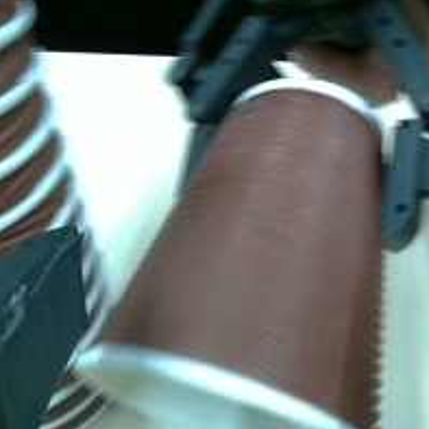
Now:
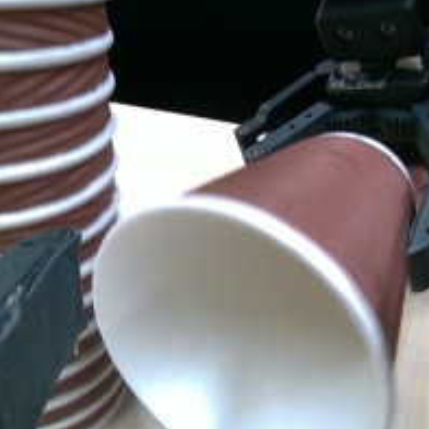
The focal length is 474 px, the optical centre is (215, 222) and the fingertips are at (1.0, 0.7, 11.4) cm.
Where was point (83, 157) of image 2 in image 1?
[24, 159]
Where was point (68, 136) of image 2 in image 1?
out of view
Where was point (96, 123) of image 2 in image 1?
[30, 118]
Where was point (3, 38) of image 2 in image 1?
out of view
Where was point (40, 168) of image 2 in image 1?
out of view
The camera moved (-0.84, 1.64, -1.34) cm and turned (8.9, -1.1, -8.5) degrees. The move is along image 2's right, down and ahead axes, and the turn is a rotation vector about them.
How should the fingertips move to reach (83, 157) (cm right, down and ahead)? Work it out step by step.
Same point in image 1: (24, 159)
Lens distortion: small
With the camera's turn undone = (24, 159) rotated by (-8.9, 1.1, 8.5) degrees = (43, 207)
Parallax in y = 207 − 157 = 50 px
Pixels from centre = 207 − 222 = -15 px
Depth = (focal length × move down − pixels from centre × move ahead) ÷ parallax = (474 × 1.64 − (-15) × (-1.34)) ÷ 50 = (777.36 − 20.1) ÷ 50 = 757.26 ÷ 50 = 15.1 cm
Right of the camera = (x − centre x) × depth ÷ focal length = (83 − 215) × 15.1 ÷ 474 = -4.2 cm
Down from the camera = (y − centre y) × depth ÷ focal length = (157 − 222) × 15.1 ÷ 474 = -2.1 cm
Offset = (right, down, depth) − fingertips = (-4.2, -2.1, 15.1) − (1.0, 0.7, 11.4) = (-5.2, -2.8, 3.7) cm
Between the fingers? no
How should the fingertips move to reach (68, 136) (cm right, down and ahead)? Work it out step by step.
Same point in image 1: out of view, so can't triangulate
Depth by eye ≈ 14.5 cm
Right of the camera = (x − centre x) × depth ÷ focal length = (68 − 215) × 14.5 ÷ 474 = -4.5 cm
Down from the camera = (y − centre y) × depth ÷ focal length = (136 − 222) × 14.5 ÷ 474 = -2.6 cm
Offset = (right, down, depth) − fingertips = (-4.5, -2.6, 14.5) − (1.0, 0.7, 11.4) = (-5.5, -3.3, 3.1) cm
Between the fingers? no
